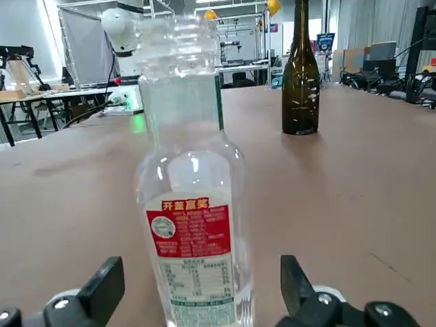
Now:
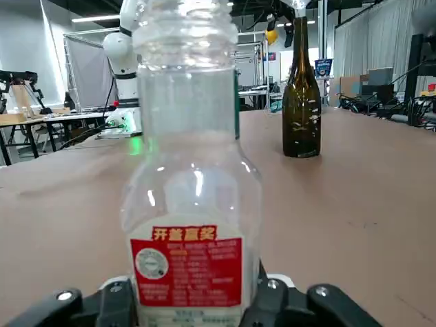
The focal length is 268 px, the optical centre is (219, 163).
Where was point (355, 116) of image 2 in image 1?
[354, 93]
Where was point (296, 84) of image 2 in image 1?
[296, 63]
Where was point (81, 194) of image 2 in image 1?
[93, 171]
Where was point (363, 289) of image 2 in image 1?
[344, 248]
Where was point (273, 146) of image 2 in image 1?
[273, 123]
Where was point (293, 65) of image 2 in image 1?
[293, 45]
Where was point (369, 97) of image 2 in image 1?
[370, 73]
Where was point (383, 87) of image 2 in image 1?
[385, 62]
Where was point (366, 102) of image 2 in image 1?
[367, 78]
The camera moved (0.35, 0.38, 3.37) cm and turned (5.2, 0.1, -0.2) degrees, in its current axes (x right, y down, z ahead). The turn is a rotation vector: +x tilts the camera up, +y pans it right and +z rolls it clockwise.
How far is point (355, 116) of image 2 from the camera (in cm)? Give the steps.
Same point in image 1: (354, 93)
Lens distortion: small
Corrected for the turn = (354, 93) rotated by (-5.2, -0.1, 0.2) degrees = (351, 119)
Parallax in x = 351 - 355 = -4 px, too small to triangulate
Depth by eye ~ 112.4 cm
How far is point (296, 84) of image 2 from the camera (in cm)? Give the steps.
Same point in image 1: (296, 63)
Lens distortion: small
Corrected for the turn = (296, 63) rotated by (-5.2, -0.1, 0.2) degrees = (294, 90)
Parallax in y = 90 - 84 = 6 px, too small to triangulate
Depth by eye ~ 57.9 cm
